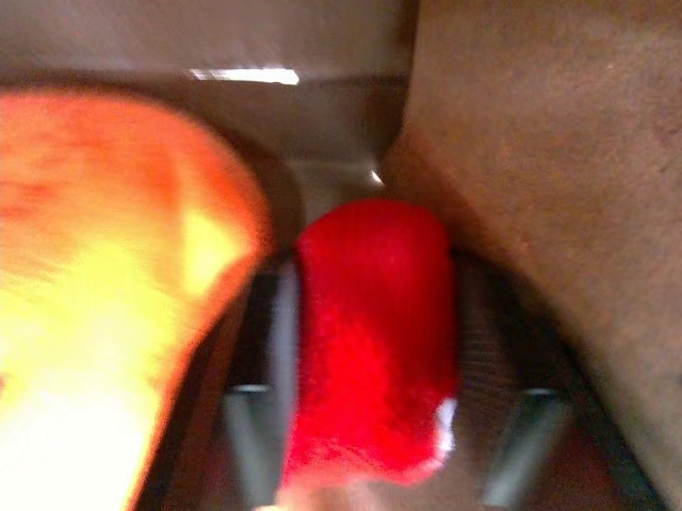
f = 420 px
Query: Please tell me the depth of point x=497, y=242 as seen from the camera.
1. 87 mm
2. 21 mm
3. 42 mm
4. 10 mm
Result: 1. 87 mm
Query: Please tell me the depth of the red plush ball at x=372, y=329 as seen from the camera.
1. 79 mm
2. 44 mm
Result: 1. 79 mm
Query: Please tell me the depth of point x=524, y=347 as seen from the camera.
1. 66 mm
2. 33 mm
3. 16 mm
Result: 1. 66 mm
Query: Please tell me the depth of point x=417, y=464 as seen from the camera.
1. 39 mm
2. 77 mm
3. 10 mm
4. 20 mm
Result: 2. 77 mm
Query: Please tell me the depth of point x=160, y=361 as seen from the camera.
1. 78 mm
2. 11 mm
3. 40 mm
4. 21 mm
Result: 1. 78 mm
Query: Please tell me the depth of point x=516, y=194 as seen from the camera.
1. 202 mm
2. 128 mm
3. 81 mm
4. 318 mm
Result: 3. 81 mm
